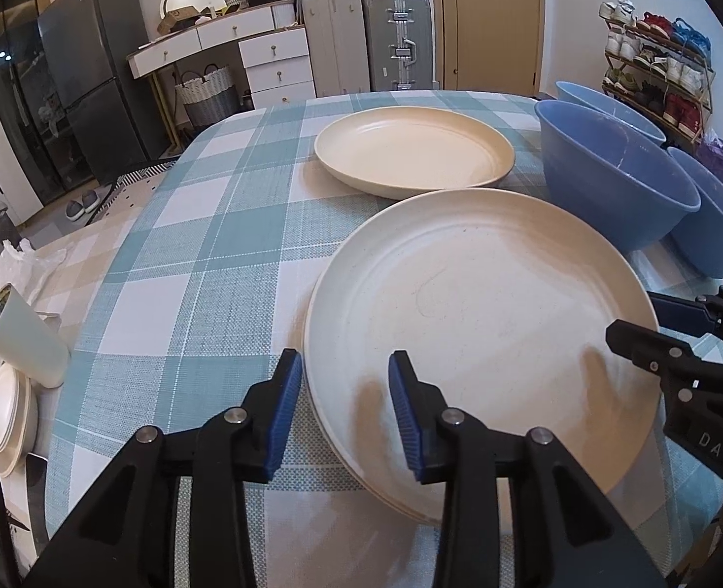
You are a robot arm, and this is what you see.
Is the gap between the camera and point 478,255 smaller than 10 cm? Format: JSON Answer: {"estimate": false}
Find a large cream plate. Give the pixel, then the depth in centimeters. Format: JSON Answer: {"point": [481, 325], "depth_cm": 19.1}
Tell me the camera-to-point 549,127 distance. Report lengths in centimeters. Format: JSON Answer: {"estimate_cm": 20.4}
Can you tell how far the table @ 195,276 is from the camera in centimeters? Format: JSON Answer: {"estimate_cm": 24.6}
